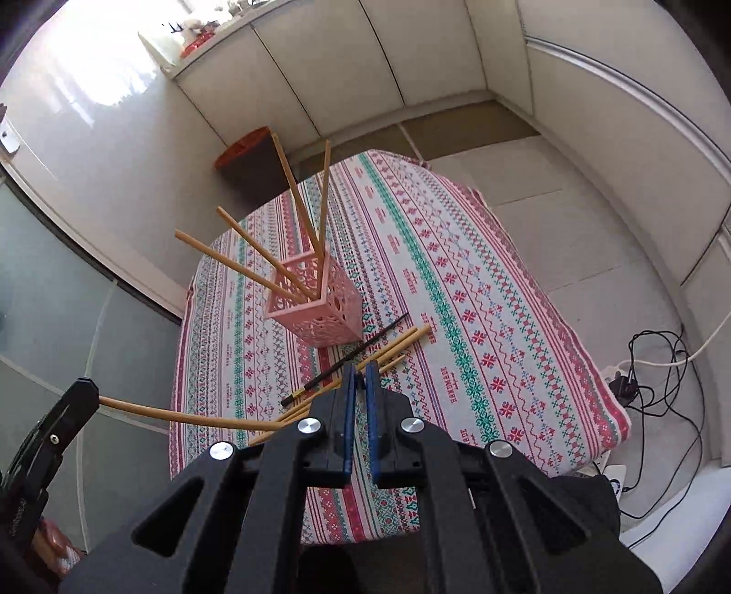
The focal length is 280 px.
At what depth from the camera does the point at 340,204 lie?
0.505 metres

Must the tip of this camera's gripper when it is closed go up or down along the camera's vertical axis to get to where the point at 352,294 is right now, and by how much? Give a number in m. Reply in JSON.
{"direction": "up", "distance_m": 0.047}

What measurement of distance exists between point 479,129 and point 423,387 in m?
1.072

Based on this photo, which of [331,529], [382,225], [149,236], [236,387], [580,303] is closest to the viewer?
[331,529]

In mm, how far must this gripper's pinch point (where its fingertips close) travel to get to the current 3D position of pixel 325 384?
227

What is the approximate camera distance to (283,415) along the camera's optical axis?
13.19 inches

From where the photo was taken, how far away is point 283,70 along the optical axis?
816mm

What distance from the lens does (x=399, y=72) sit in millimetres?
878

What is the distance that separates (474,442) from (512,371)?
0.085m

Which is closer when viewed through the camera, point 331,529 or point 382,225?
point 331,529

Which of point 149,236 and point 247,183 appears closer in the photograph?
point 149,236

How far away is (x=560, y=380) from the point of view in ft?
0.760

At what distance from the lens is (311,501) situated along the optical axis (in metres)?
0.269

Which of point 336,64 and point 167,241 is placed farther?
point 336,64

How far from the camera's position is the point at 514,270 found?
1.031 ft

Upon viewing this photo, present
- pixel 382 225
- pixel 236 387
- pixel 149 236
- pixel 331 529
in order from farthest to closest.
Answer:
pixel 149 236 → pixel 382 225 → pixel 236 387 → pixel 331 529

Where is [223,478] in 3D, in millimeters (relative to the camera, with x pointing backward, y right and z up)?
(-55, -35, -45)

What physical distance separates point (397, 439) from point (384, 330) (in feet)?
0.870

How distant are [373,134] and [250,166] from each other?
58.0 cm

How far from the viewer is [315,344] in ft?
1.182

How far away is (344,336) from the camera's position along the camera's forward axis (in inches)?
13.38

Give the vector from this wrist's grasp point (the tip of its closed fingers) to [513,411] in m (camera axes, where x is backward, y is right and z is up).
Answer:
(-0.112, 0.154, -0.074)

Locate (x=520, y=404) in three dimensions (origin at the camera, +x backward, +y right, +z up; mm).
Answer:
(-242, 163, -104)

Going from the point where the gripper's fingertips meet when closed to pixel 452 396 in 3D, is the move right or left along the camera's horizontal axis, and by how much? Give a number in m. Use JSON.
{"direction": "right", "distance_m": 0.096}

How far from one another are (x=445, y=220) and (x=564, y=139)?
0.683 meters

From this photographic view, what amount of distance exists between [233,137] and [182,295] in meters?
0.888

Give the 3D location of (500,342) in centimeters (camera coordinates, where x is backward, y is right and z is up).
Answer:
(-28.2, 15.4, -4.4)
